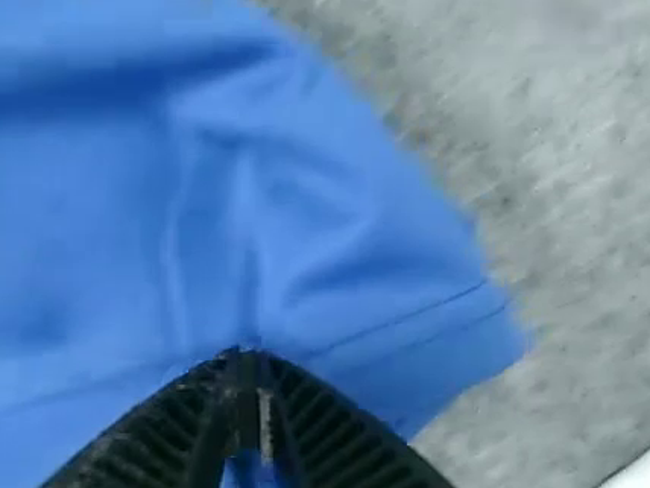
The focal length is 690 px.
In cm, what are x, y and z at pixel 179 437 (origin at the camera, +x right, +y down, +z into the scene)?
(-2.3, 3.0, 10.6)

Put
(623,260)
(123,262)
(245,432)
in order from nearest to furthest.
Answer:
(245,432)
(123,262)
(623,260)

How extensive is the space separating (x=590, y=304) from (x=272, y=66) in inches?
3.93

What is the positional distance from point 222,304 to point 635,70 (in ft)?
0.349

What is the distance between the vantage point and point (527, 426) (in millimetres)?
186

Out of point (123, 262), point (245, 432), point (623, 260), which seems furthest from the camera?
point (623, 260)

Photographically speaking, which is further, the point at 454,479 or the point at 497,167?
the point at 454,479

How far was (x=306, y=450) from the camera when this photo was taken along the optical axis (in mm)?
106

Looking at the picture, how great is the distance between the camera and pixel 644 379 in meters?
0.185

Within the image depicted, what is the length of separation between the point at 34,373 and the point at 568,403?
135 millimetres

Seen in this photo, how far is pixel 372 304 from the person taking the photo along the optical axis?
15.0 cm

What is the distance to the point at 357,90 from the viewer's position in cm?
15.8

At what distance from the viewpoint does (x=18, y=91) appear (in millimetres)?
138

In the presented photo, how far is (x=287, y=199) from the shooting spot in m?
0.145

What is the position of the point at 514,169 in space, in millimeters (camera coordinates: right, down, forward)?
(44, -17, 165)

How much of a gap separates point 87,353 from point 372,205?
0.072 meters

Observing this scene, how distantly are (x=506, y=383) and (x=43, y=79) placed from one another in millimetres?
132

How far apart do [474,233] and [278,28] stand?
6.8cm

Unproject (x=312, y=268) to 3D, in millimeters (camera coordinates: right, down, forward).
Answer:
(-3, 5, 145)

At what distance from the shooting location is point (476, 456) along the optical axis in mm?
187

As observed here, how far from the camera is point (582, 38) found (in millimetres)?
157

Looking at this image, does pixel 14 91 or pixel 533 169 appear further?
pixel 533 169
